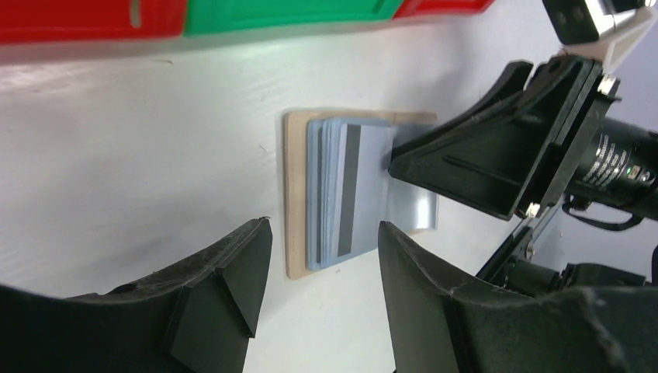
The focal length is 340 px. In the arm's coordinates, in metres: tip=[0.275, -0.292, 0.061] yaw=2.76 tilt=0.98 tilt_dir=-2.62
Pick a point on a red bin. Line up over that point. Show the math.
Red bin: pixel (35, 19)
Spot straight below the gripper: (259, 206)
Offset right in the picture ≈ -0.088 m
Offset up in the picture ≈ 0.072 m
Picture right, in the arm's axes = (cos(yaw), sin(yaw)) = (cos(2.76), sin(2.76)) = (-0.928, 0.372)
Picture up, in the arm's axes = (-sin(yaw), cos(yaw)) = (-0.372, -0.928)
Move = offset right × picture right + offset up × picture up = -0.088 × (-0.928, 0.372) + 0.072 × (-0.372, -0.928) = (0.055, -0.100) m
Goal = tip + move = (0.275, -0.292) + (0.055, -0.100) = (0.330, -0.392) m
Distance to move = √(0.055² + (-0.100)²) = 0.114 m
Lined up to begin with (within 0.02 m)? 0.114 ≥ 0.02, so no
